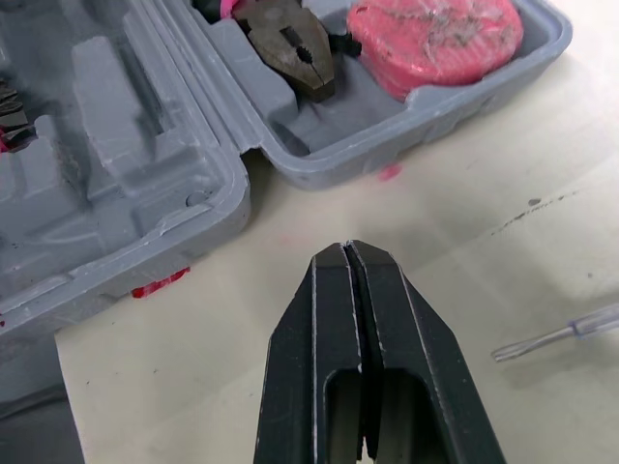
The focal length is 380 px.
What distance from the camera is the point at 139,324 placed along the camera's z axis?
4.59 inches

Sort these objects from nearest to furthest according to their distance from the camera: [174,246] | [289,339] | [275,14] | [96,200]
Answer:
[289,339], [174,246], [96,200], [275,14]

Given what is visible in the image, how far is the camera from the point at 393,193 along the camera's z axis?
0.419 feet

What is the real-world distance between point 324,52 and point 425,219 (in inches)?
2.76

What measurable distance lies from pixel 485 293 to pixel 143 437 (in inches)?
4.18

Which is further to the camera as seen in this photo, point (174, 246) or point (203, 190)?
point (203, 190)

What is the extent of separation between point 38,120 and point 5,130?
0.01 meters

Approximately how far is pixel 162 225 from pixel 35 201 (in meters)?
0.05

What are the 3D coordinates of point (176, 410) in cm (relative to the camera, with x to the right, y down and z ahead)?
(-3.8, 5.0, 10.6)

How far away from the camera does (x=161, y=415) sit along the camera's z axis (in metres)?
0.11

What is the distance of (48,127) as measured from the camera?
140mm

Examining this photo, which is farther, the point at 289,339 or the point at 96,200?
the point at 96,200

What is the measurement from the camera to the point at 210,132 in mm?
123

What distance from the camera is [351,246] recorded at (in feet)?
0.32

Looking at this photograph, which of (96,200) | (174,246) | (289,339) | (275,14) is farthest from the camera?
(275,14)

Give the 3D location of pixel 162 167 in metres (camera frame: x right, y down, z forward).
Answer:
(-0.051, -0.022, 0.129)

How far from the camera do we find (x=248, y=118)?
0.13 m

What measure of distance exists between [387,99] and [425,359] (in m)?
0.11

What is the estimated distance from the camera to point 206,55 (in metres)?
0.14

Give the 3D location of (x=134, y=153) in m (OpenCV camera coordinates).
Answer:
(-0.060, -0.027, 0.127)

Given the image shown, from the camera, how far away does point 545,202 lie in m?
0.12

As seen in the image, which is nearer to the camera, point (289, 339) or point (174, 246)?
point (289, 339)

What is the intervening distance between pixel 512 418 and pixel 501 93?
0.334ft
